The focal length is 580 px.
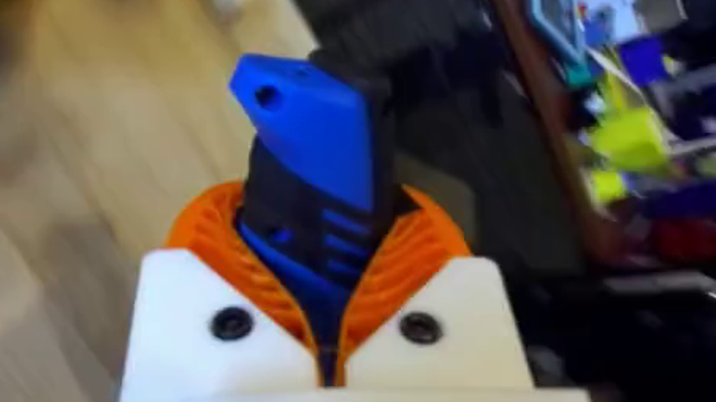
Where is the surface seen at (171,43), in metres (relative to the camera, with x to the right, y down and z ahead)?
(-0.128, -0.108, 0.387)

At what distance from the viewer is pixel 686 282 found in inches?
80.33

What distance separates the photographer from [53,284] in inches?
11.33

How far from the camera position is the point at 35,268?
0.28 metres

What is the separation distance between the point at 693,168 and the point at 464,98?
1.31 m

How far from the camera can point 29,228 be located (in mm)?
285

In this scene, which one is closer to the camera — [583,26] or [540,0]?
[540,0]

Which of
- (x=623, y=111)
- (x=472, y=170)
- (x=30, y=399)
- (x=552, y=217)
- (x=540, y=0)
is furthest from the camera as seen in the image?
(x=552, y=217)

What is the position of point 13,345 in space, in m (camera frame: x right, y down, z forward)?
(-0.163, 0.069, 0.267)

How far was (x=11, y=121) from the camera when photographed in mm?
291

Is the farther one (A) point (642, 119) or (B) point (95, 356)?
(A) point (642, 119)

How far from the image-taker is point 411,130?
7.294 ft

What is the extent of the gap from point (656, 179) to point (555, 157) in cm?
32.3

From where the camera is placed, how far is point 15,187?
0.28 meters

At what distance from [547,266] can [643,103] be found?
1.58m

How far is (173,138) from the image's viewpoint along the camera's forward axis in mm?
368

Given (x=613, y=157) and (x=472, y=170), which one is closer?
(x=613, y=157)

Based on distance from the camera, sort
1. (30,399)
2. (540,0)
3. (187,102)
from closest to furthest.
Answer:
(30,399) → (187,102) → (540,0)

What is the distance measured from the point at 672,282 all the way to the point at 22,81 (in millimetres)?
2216

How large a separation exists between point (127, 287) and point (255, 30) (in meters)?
0.24

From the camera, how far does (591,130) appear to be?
4.387 ft

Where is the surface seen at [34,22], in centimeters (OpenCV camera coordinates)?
(-18.4, -10.1, 31.5)

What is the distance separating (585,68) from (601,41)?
0.18 meters
